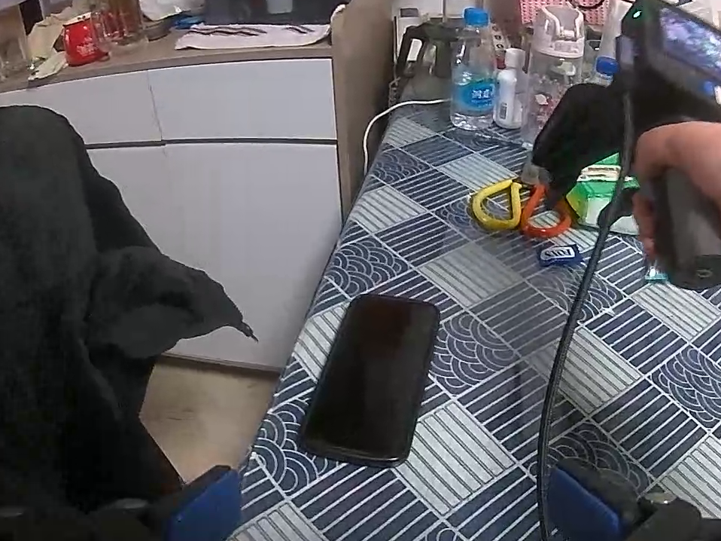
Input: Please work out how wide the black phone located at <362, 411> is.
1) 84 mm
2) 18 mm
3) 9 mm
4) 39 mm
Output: 1
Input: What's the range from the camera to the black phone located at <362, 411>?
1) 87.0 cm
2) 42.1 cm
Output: 2
